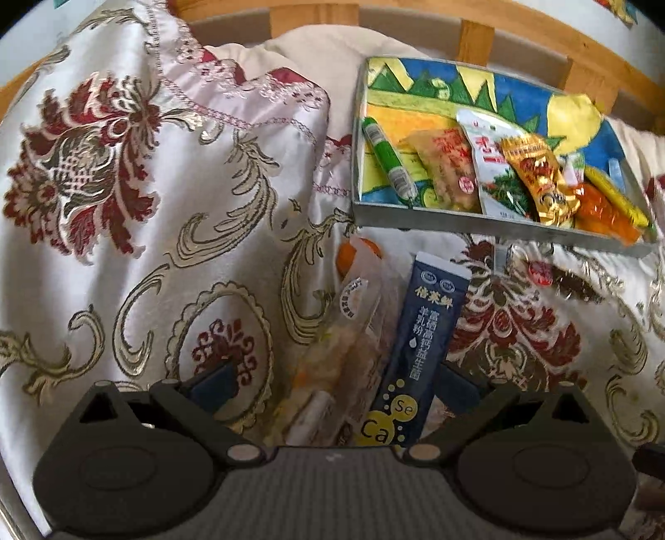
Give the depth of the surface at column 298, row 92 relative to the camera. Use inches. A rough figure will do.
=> Looks like 10 inches.
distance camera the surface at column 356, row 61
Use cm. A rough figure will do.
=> Maybe 30 centimeters.
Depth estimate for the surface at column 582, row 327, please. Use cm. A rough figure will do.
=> Estimated at 19 centimeters.
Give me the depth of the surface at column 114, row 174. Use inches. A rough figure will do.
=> Maybe 6 inches.
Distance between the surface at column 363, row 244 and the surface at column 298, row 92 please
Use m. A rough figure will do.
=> I'd say 0.18 meters.
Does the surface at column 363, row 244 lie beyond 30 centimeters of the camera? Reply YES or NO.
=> NO
